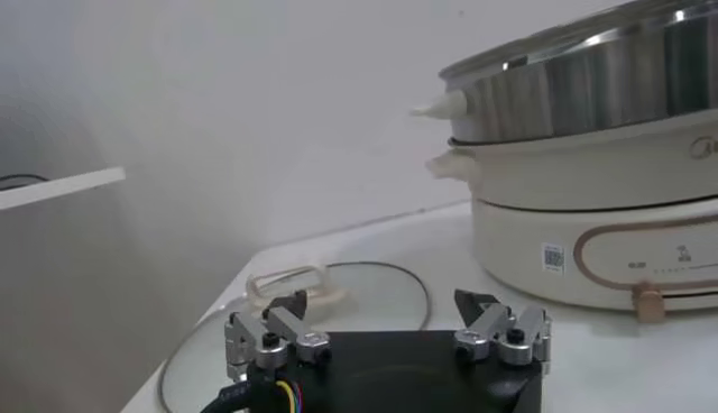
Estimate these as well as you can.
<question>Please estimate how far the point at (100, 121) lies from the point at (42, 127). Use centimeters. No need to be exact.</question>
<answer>roughly 11 cm</answer>
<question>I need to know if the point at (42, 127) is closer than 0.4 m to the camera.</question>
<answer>no</answer>
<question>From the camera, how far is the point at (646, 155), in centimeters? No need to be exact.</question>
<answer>24 cm.</answer>
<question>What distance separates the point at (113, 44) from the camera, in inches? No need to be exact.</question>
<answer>25 in from the camera.</answer>
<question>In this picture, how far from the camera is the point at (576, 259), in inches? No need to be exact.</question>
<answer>The camera is 11 in from the point at (576, 259).</answer>
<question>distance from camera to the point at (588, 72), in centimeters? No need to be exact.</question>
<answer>It's about 24 cm away.</answer>
